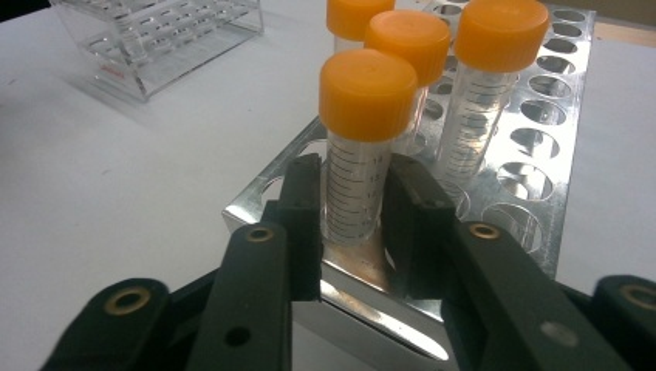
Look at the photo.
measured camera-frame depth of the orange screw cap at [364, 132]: 65 millimeters.
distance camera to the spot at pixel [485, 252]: 64 millimeters.
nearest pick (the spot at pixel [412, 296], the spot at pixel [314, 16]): The spot at pixel [412, 296].
